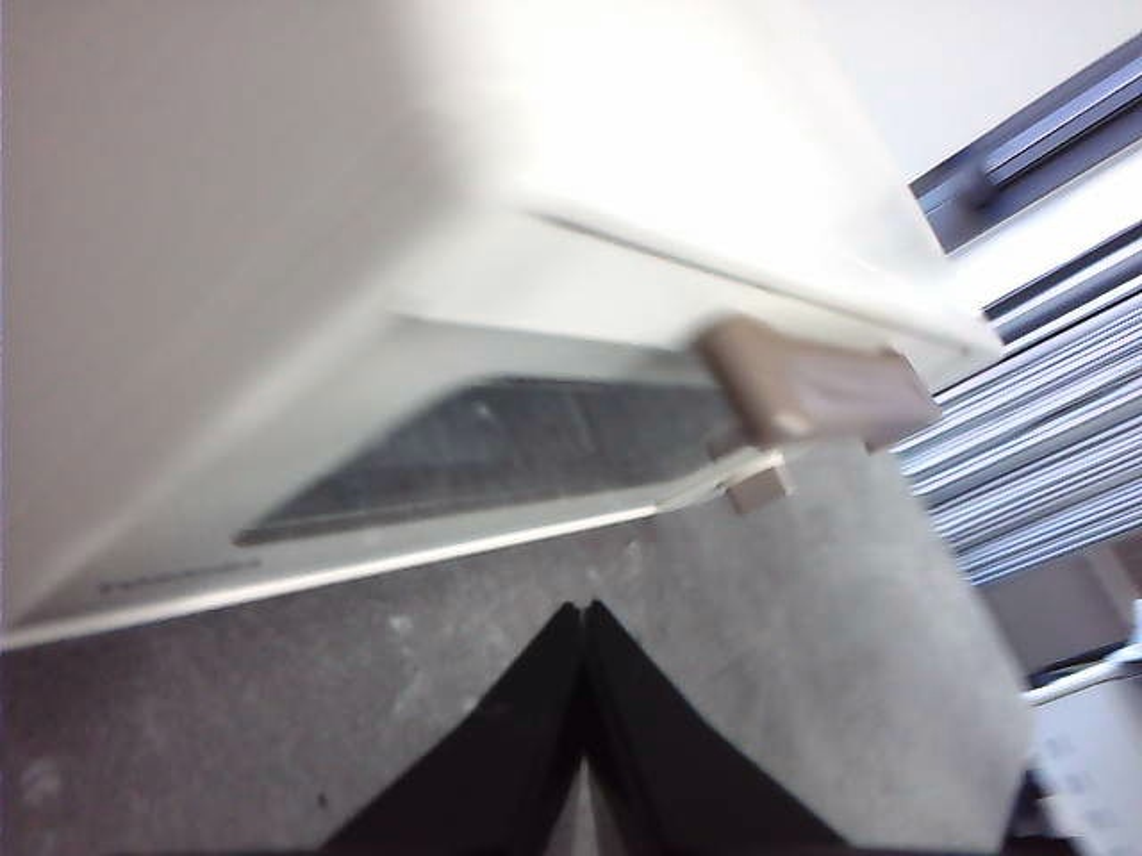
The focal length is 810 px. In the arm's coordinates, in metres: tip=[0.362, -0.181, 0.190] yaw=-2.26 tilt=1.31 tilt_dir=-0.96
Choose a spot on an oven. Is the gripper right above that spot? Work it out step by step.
Oven: at (357, 179)
Going straight down, the gripper lands: below the image
Offset right in the image ≈ -0.063 m
Offset up in the image ≈ 0.020 m
Image right, in the arm's axes = (cos(yaw), sin(yaw)) = (cos(-2.26), sin(-2.26)) = (-0.636, -0.772)
Image up, in the arm's axes = (-sin(yaw), cos(yaw)) = (0.772, -0.636)
Move = offset right * image right + offset up * image up = -0.063 * (-0.636, -0.772) + 0.020 * (0.772, -0.636) = (0.056, 0.036) m
Target = tip + move = (0.362, -0.181) + (0.056, 0.036) = (0.418, -0.145) m
Length of the move = sqrt(0.056^2 + 0.036^2) = 0.067 m
Lined up (within 0.02 m)? 0.067 >= 0.02, so no
